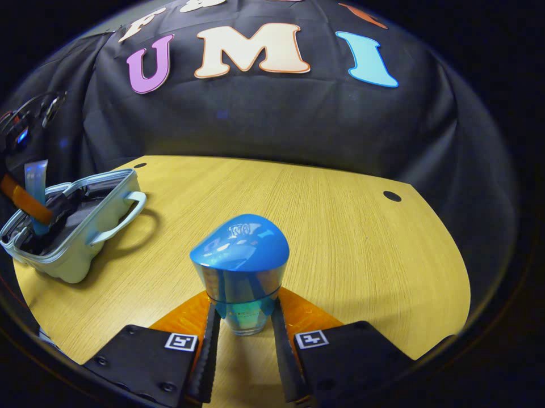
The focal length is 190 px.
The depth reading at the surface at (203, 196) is 37 cm.
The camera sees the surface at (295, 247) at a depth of 25 cm.
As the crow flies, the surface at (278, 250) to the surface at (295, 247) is 18 cm.
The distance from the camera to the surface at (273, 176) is 48 cm.
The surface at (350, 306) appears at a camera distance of 16 cm.
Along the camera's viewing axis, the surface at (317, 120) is 50 cm out.
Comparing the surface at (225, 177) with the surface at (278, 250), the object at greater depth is the surface at (225, 177).
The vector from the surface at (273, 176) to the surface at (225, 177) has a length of 13 cm.
